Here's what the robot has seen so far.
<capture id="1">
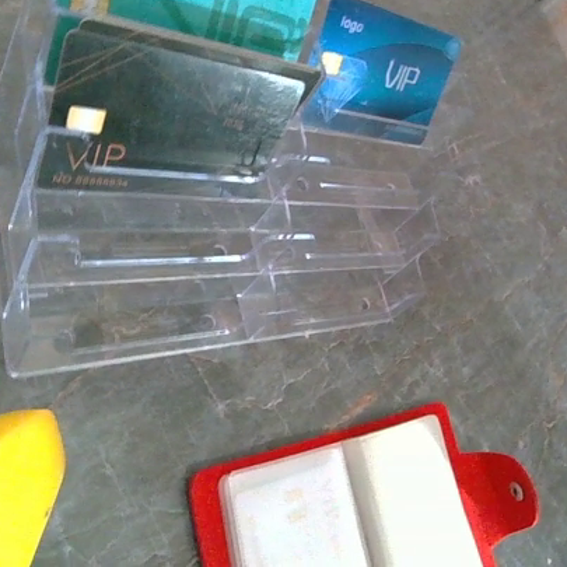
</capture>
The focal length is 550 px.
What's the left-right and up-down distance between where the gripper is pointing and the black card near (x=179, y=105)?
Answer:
Left: 0.050 m, up: 0.030 m
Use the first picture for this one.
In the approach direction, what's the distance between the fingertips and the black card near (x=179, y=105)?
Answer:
0.114 m
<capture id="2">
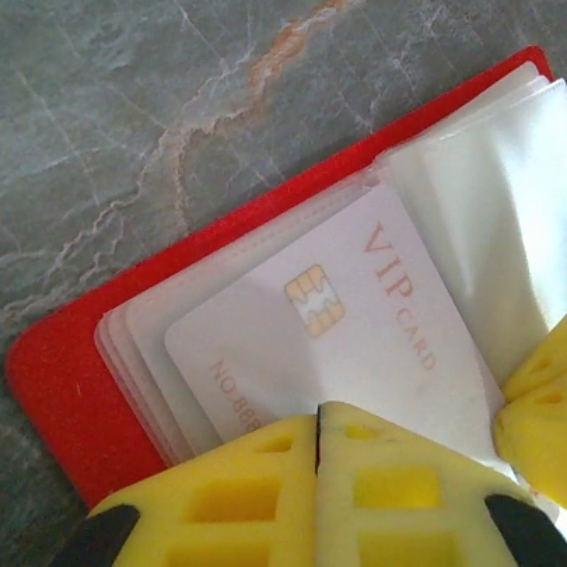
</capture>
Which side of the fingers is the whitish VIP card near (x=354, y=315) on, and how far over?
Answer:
Right: 0.005 m
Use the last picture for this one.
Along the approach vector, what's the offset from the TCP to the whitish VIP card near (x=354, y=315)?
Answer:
0.017 m
